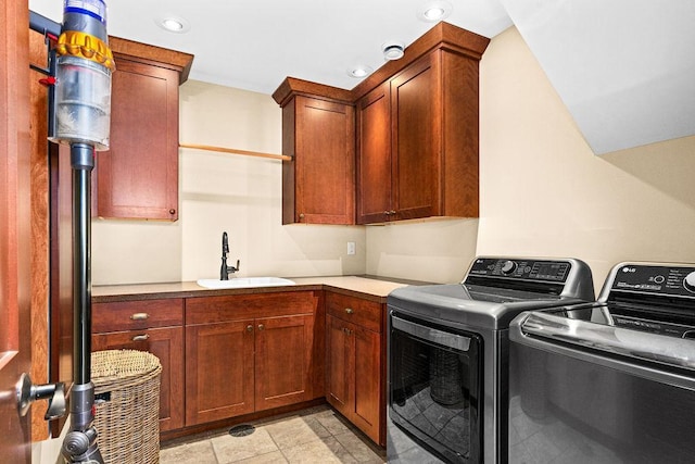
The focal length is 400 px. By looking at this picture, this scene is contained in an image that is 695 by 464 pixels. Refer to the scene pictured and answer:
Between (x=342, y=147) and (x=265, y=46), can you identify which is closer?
(x=265, y=46)

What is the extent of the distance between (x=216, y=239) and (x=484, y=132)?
203 centimetres

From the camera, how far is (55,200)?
103cm

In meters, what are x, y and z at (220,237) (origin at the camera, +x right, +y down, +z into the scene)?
(-0.96, 0.04, 3.02)

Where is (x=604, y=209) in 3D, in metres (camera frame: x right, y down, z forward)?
(1.14, -0.10, 1.77)

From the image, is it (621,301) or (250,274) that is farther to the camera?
(250,274)

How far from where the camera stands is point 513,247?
7.25ft

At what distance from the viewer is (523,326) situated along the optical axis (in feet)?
3.98

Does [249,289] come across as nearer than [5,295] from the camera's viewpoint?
No

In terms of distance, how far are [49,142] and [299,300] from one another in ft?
6.06

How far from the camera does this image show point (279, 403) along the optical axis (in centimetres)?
259

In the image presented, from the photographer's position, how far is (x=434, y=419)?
1.56 m

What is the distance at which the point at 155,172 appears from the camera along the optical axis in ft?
8.39

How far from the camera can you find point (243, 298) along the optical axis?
2.49m

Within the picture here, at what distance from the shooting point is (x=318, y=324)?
107 inches

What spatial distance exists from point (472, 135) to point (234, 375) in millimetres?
2075

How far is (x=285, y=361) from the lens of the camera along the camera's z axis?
2.61 metres

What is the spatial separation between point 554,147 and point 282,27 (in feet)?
5.31

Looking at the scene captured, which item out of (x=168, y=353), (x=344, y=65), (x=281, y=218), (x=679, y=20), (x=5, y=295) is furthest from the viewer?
(x=281, y=218)

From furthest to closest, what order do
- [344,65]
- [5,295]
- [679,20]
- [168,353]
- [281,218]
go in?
[281,218]
[344,65]
[168,353]
[679,20]
[5,295]

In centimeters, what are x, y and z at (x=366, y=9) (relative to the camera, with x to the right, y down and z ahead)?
(10, -117, 209)

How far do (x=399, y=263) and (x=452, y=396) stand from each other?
67.0 inches

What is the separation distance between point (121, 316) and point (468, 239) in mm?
2073
